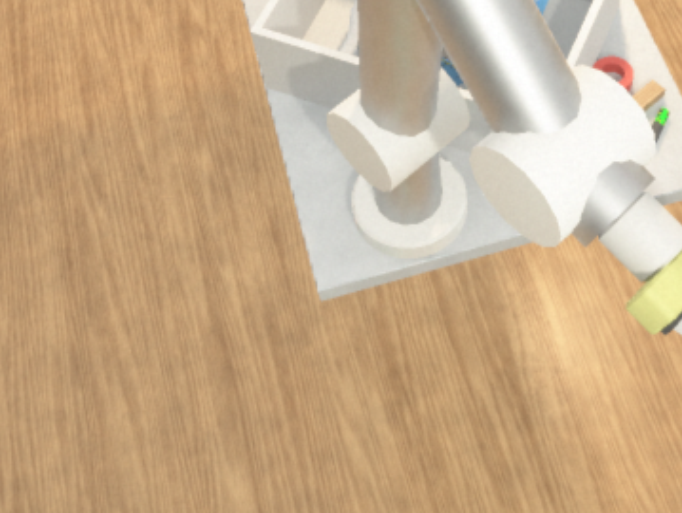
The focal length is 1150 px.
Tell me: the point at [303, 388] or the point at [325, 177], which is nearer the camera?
For the point at [303, 388] versus the point at [325, 177], closer to the camera is the point at [325, 177].
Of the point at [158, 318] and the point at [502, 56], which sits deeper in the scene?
Of the two, the point at [158, 318] and the point at [502, 56], the farther is the point at [158, 318].
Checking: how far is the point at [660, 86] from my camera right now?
The distance between the lens and the point at [660, 86] is 1.46 m.
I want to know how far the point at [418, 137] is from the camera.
The distance between the lens and the point at [418, 137] is 1.22 m.
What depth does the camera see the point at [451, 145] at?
Looking through the camera, the point at [451, 145] is about 1.47 m away.
